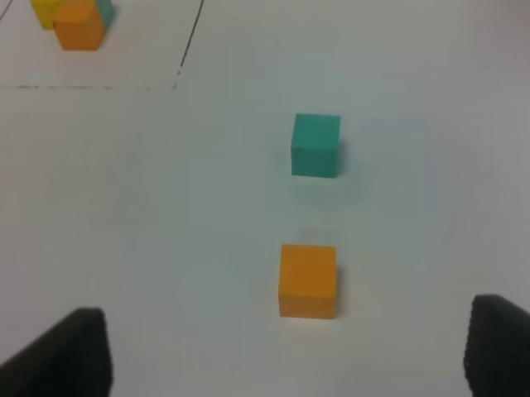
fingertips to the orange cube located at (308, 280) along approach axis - 20 centimeters
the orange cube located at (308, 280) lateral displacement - 3 centimeters to the right
